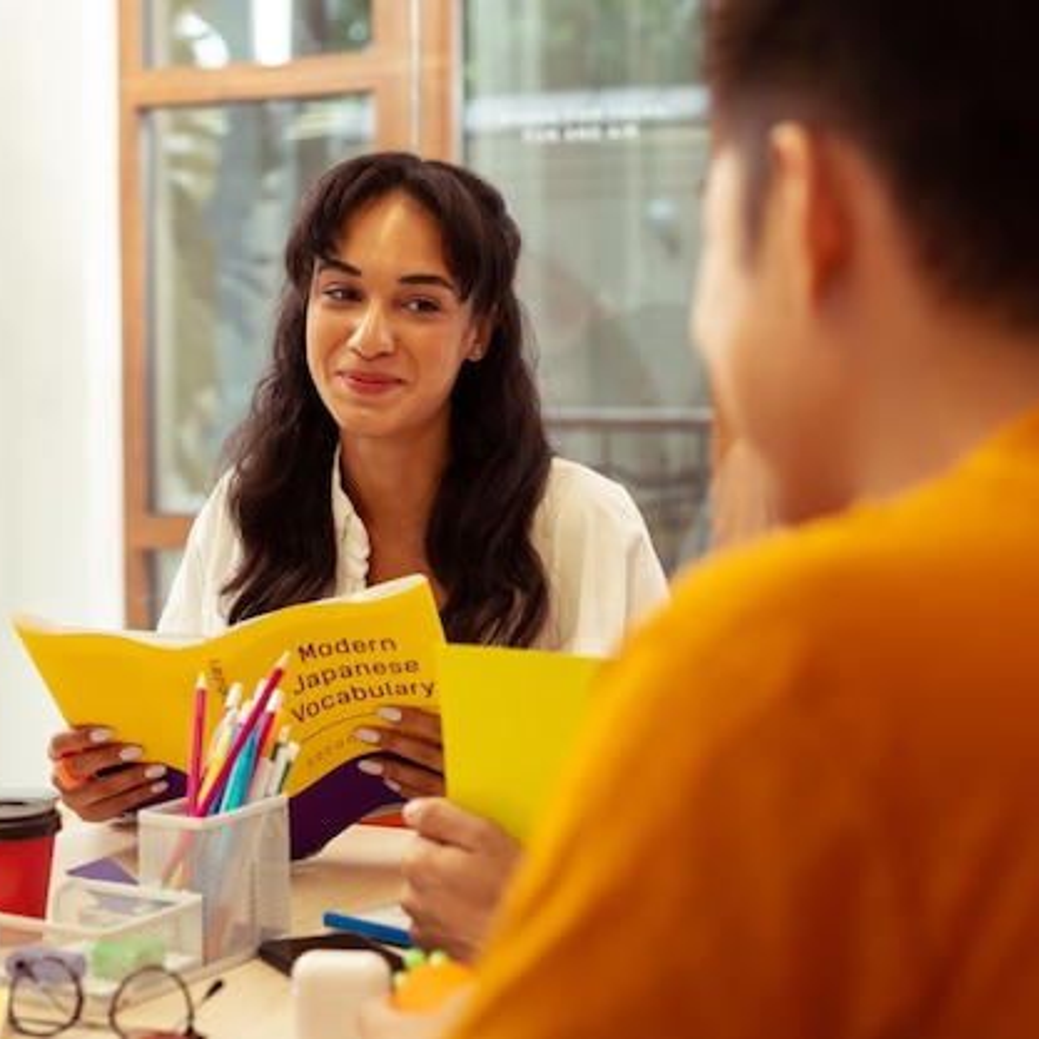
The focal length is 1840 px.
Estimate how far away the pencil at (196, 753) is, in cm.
152.1
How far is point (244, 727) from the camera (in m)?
1.46
